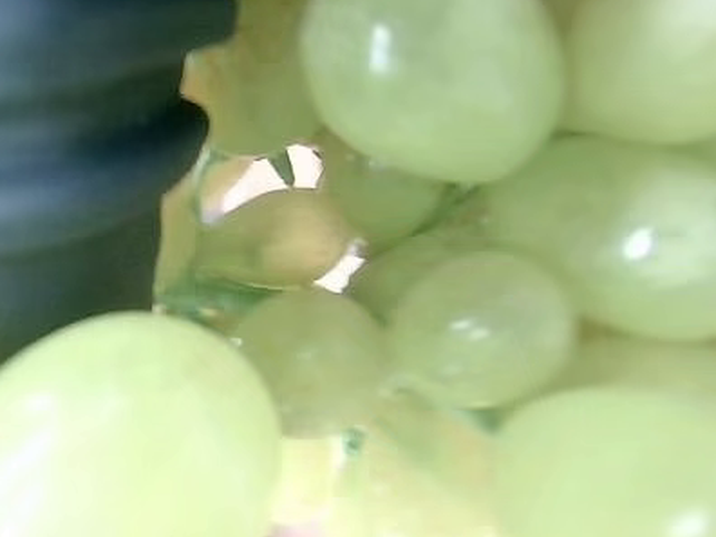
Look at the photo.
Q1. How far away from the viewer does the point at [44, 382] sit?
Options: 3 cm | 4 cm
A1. 4 cm

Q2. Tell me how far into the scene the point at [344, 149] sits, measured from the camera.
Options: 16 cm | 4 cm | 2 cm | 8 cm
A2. 8 cm

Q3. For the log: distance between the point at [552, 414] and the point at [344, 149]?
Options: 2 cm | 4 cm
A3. 4 cm

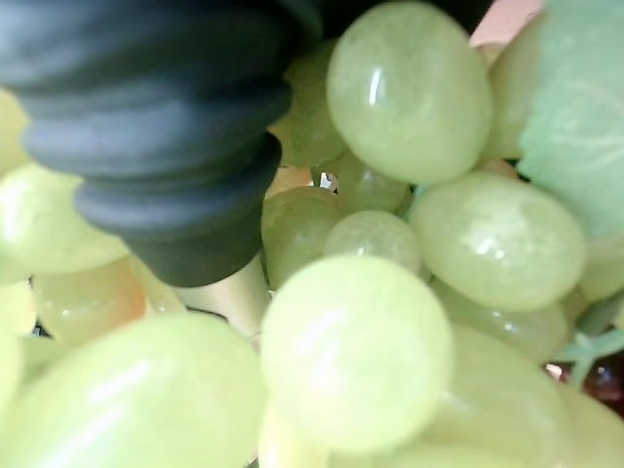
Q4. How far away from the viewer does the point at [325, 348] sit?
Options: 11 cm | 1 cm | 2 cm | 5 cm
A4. 5 cm

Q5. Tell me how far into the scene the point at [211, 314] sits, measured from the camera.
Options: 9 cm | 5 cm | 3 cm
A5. 9 cm

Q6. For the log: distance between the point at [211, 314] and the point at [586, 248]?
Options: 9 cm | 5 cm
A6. 9 cm

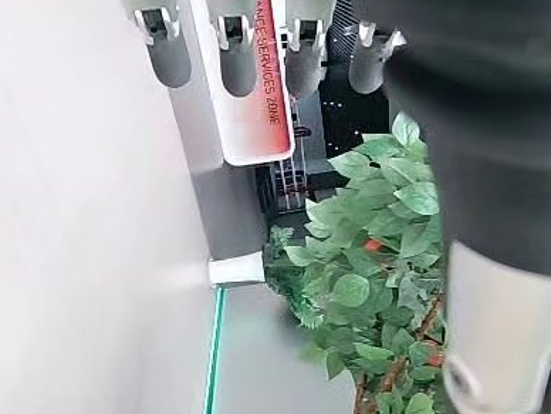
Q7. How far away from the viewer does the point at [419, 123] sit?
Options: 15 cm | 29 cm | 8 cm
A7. 8 cm

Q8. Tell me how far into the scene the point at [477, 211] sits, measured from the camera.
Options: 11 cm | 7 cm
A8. 7 cm

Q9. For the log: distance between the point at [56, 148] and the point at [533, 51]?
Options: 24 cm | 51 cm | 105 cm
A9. 105 cm

